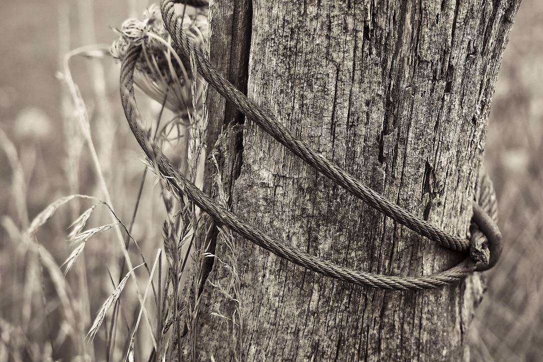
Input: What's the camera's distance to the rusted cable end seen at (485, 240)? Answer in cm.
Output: 42
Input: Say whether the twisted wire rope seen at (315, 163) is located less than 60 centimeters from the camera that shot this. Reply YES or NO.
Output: YES
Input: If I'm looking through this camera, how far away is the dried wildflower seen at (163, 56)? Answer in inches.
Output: 16
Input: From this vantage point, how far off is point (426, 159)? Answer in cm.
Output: 37
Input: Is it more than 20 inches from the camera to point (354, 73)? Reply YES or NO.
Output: NO
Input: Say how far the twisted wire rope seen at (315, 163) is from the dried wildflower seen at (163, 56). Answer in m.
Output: 0.14
